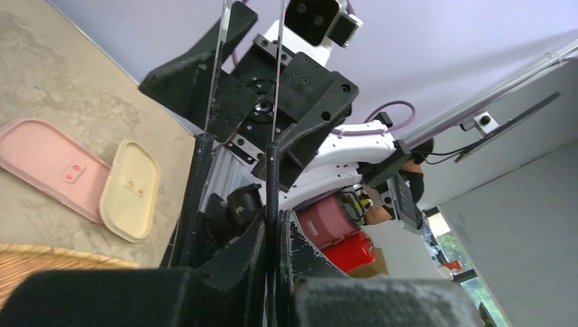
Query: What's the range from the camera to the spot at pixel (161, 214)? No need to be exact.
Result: The camera is separated from the spot at pixel (161, 214) by 0.54 m.
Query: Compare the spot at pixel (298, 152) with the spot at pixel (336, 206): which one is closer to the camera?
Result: Comparing how far the spot at pixel (298, 152) and the spot at pixel (336, 206) are from the camera, the nearer is the spot at pixel (298, 152).
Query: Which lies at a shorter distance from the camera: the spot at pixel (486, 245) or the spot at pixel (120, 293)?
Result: Between the spot at pixel (486, 245) and the spot at pixel (120, 293), the one closer to the camera is the spot at pixel (120, 293).
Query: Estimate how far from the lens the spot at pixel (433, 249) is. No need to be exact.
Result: The spot at pixel (433, 249) has a depth from the camera of 2.90 m.
